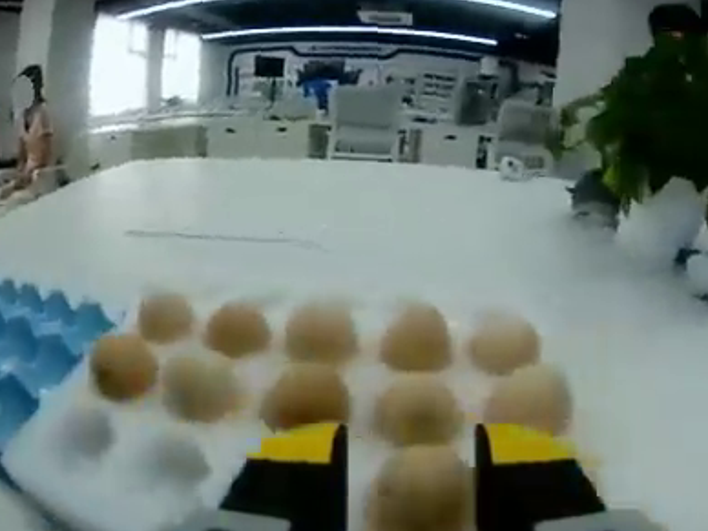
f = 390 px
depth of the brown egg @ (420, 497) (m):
0.112
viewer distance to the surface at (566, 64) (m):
2.828
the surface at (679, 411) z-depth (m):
0.175
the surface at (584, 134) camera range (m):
0.493
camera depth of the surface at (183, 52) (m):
5.423
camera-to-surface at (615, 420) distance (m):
0.183
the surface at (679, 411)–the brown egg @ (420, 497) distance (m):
0.206
